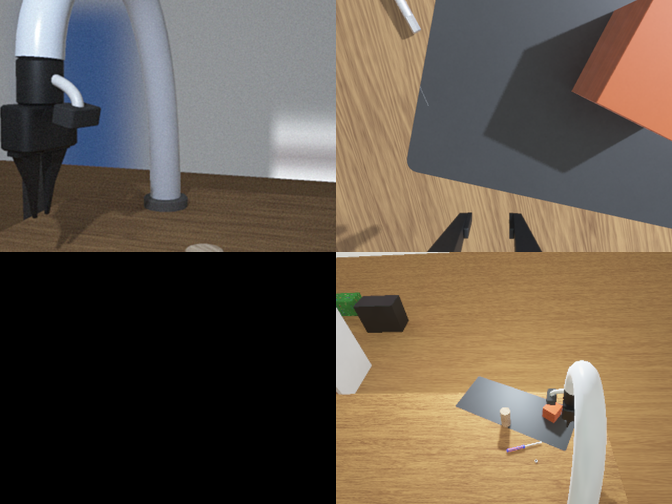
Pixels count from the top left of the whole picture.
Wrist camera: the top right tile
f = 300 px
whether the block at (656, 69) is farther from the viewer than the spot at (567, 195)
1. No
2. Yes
1.
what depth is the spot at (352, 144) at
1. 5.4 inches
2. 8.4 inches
2.
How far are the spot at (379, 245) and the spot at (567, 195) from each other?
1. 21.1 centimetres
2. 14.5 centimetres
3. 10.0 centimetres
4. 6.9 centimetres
2.
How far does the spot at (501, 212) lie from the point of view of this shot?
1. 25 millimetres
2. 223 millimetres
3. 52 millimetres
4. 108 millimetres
2.
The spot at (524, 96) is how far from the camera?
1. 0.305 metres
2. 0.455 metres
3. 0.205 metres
3.
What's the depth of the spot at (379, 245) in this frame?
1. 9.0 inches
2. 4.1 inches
1.
